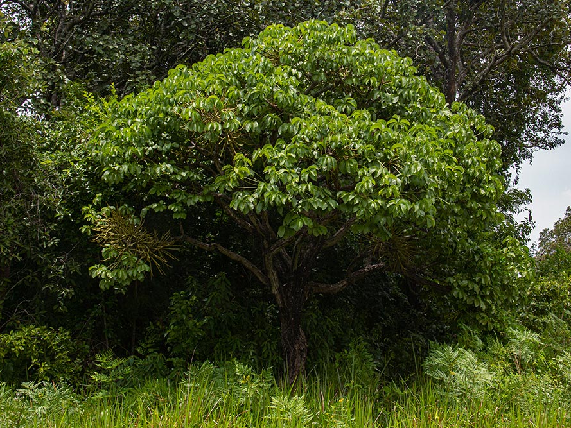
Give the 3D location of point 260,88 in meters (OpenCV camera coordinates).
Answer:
(-0.24, -1.20, 5.34)

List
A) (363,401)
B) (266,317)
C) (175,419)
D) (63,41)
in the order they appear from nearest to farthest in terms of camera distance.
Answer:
(175,419) < (363,401) < (266,317) < (63,41)

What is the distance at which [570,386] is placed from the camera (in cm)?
528

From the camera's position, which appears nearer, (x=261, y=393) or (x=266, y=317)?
(x=261, y=393)

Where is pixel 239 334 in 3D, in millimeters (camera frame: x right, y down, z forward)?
(-616, 1610, 7476)

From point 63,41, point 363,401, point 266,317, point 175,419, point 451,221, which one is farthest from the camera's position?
point 63,41

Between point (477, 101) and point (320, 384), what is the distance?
871cm

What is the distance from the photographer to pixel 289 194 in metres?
5.00

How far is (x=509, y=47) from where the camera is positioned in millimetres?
11208

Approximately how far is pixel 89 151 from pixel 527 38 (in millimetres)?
8894

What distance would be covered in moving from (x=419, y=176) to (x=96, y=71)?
7.28 meters

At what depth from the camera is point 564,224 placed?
25059mm

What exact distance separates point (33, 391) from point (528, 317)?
23.2 feet

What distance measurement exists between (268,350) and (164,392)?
176 centimetres

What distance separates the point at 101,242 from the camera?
681 cm

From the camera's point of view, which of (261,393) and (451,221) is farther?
(451,221)

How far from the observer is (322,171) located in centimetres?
521

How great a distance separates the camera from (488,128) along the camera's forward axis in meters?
6.53

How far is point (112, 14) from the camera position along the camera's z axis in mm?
10077

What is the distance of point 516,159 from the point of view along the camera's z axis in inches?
536

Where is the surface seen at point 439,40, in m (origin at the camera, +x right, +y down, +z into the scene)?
(2.99, -3.39, 10.86)

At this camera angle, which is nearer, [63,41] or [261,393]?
[261,393]

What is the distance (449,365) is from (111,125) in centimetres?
440
